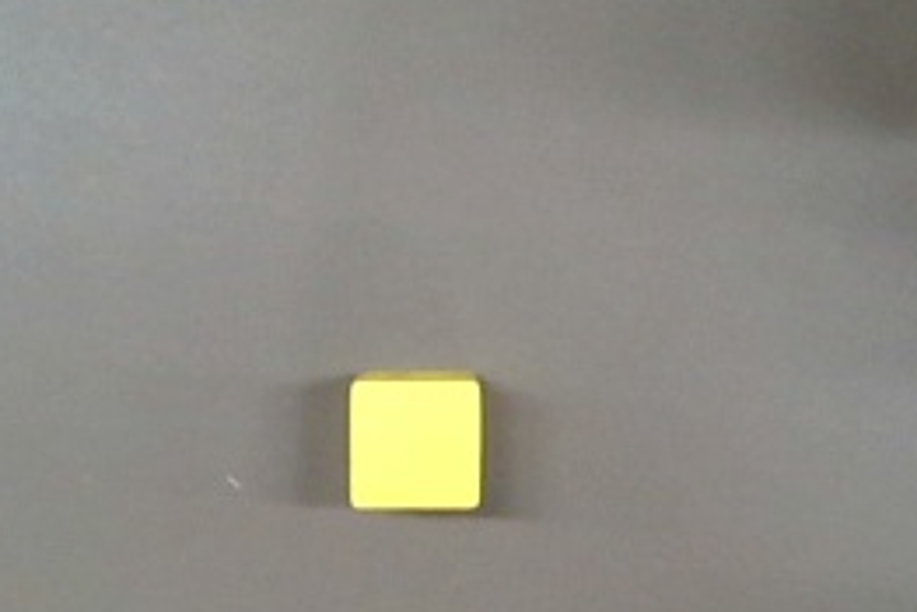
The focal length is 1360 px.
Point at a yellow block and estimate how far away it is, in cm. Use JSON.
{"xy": [414, 421], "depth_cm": 51.8}
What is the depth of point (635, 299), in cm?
56.4
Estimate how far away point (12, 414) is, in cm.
57.0
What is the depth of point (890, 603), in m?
0.57
